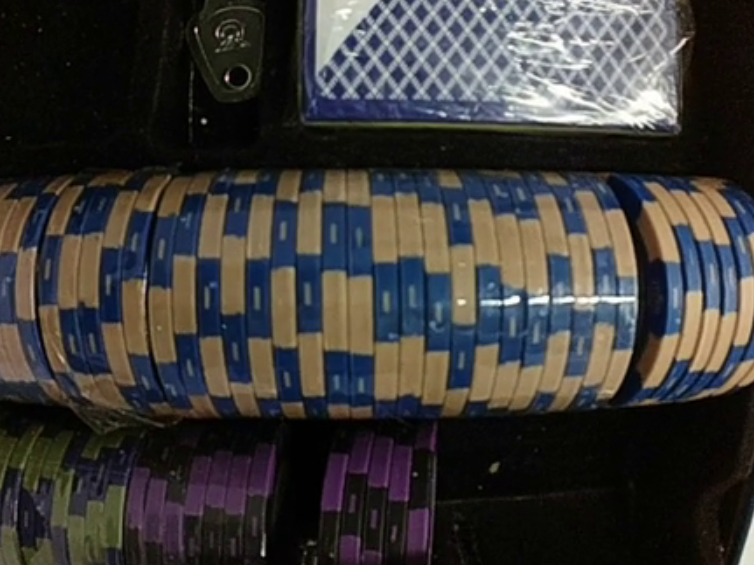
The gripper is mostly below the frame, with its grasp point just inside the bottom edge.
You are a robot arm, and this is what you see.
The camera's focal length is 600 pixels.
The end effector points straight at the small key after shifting 0.030 m left and 0.079 m up.
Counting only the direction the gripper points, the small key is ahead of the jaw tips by 0.054 m.
